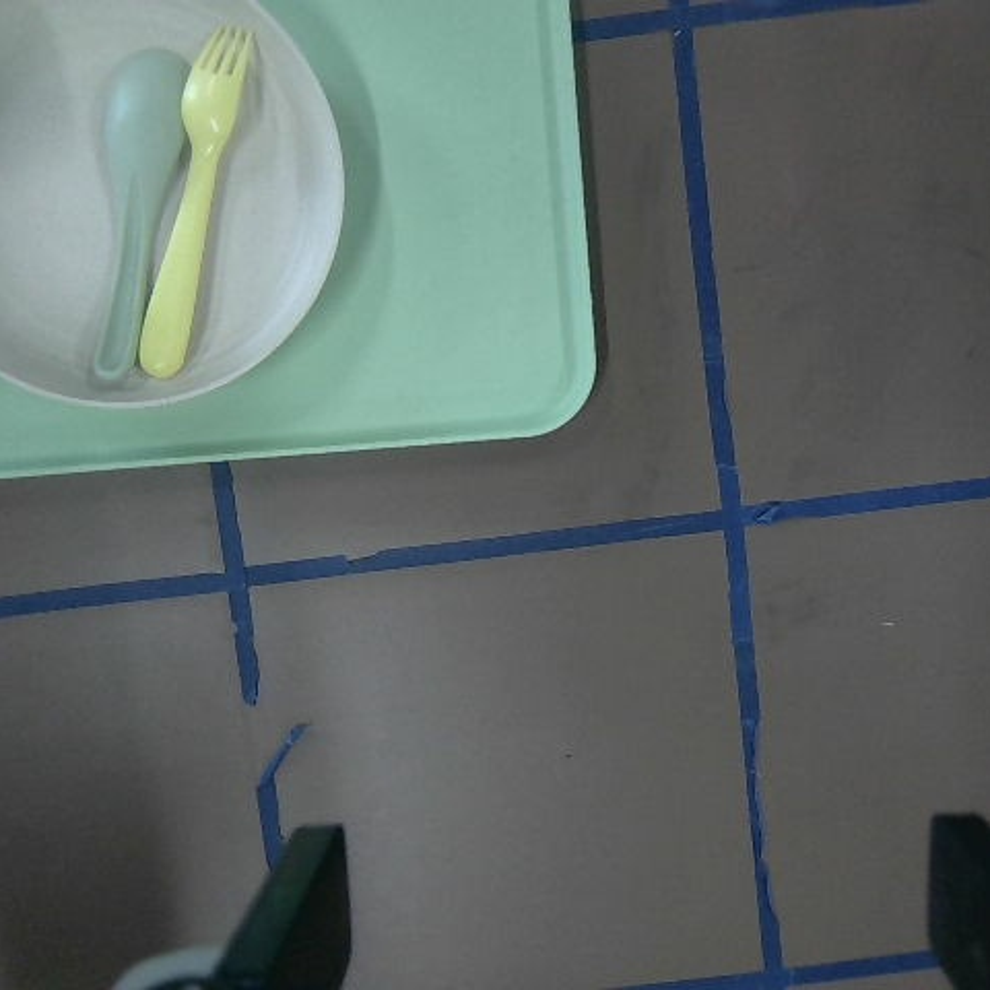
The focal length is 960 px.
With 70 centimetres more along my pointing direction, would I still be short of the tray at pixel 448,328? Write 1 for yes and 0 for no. 0
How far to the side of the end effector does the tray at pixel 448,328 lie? 6.9 centimetres left, roughly.
